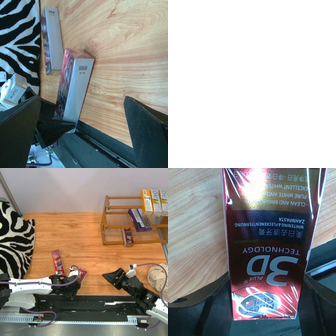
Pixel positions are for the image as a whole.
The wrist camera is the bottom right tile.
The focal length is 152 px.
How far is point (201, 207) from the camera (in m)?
0.122
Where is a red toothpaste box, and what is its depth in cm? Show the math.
Location: (270, 237)
Opposite edges: (226, 244), (311, 244)
Span in the image = 311 − 226 = 85 px
Actual span ≈ 5.5 cm
Distance from the camera = focal length × actual span ÷ span in the image = 152 × 5.5 ÷ 85 = 9.8 cm
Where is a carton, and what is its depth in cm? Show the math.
Location: (267, 255)
Opposite edges: (226, 244), (311, 244)
Span in the image = 311 − 226 = 85 px
Actual span ≈ 5.4 cm
Distance from the camera = focal length × actual span ÷ span in the image = 152 × 5.4 ÷ 85 = 9.7 cm
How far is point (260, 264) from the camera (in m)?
0.104
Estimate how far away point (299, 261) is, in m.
0.103
